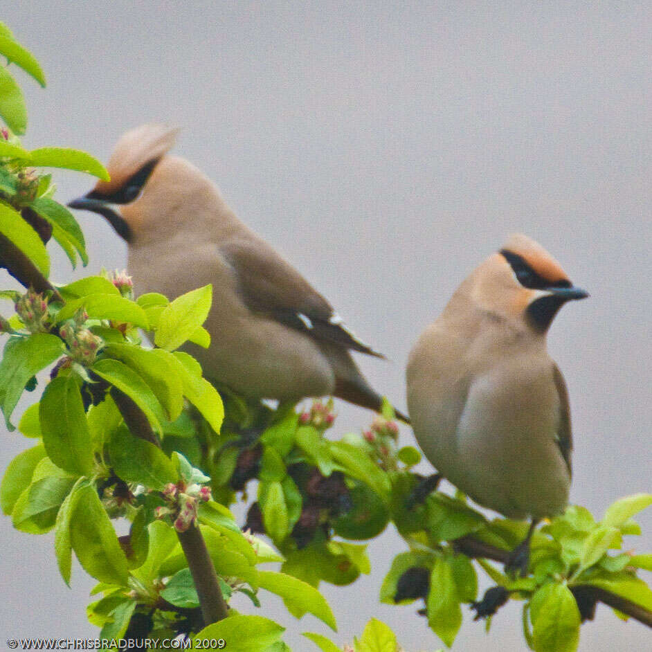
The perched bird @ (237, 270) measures 5.4 cm across.
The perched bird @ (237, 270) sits 59.5 cm from the camera.
